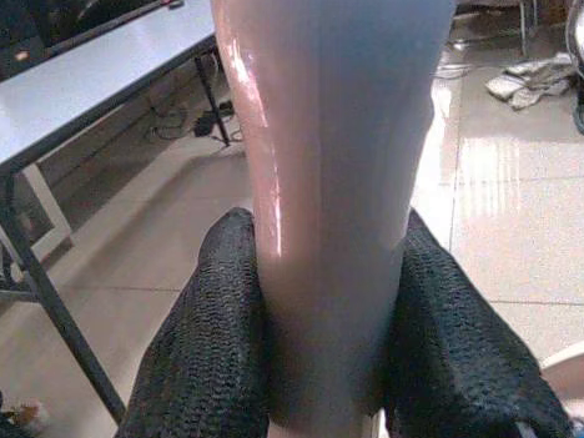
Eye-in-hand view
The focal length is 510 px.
Is the spot at column 220, row 361 nearer to the camera than the spot at column 572, row 366, or the other way round? -> spot at column 220, row 361
What distance is there between the spot at column 140, row 79 and the spot at column 301, row 291 in millimeters? Leave out the unit. -> 956
How far is the spot at column 443, row 282 away from the spot at column 261, row 174 in millimeters? Leave out the unit. -> 32
Judging from the image, how far is the spot at column 220, row 361 from the spot at column 298, row 275 in millimeters? Leave out the unit. -> 14
Which has more distance from the camera: the spot at column 140, row 79 or the spot at column 443, row 282? -> spot at column 140, row 79
i need the depth for the spot at column 301, row 291
(Unit: millimeters) Leave out the unit. -> 66
Say the depth of the spot at column 298, row 275. (Unit: millimeters) Leave out the unit. -> 65
How far away from the viewer does the spot at column 261, row 174 sit in millimeters? Leave out the unit. -> 64
